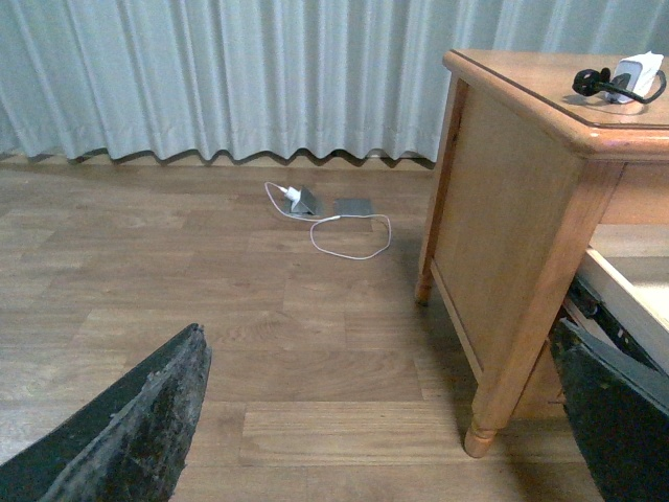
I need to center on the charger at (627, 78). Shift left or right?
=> Right.
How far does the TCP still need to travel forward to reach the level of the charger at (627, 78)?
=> 32.6cm.
